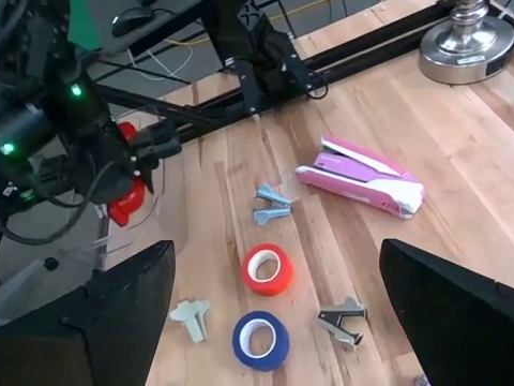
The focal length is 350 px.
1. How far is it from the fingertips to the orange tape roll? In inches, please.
13.7 inches
